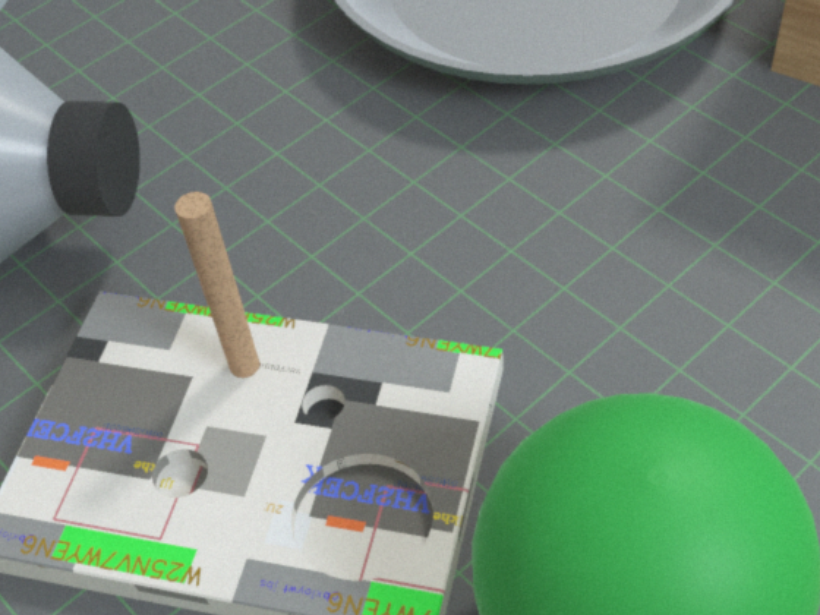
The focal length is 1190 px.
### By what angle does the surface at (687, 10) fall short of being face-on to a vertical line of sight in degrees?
30

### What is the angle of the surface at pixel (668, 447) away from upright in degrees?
80

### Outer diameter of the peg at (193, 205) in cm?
0.8

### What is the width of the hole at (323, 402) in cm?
1.0

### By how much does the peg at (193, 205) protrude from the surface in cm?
5.8

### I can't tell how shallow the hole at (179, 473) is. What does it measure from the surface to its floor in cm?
0.7

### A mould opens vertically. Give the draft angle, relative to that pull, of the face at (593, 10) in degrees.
90

